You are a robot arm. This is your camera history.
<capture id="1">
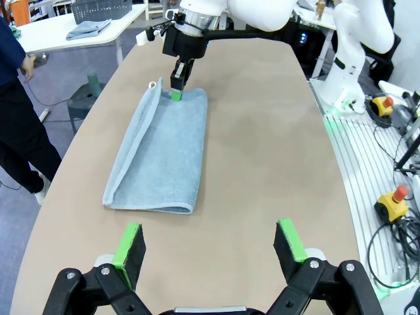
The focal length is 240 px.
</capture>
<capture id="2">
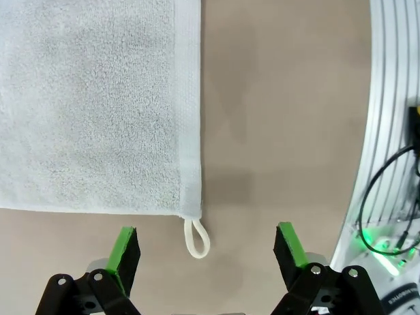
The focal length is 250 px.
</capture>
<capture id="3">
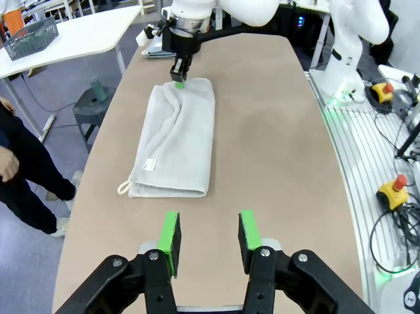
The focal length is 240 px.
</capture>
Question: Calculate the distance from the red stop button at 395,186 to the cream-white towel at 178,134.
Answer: 626 mm

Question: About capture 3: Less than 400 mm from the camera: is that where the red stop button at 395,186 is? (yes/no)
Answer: no

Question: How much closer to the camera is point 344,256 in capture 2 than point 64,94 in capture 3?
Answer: 1691 mm

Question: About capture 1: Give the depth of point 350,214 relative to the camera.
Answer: 402 mm

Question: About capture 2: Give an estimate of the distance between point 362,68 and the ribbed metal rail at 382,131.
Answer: 229 mm

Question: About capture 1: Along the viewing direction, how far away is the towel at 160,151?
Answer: 467 mm

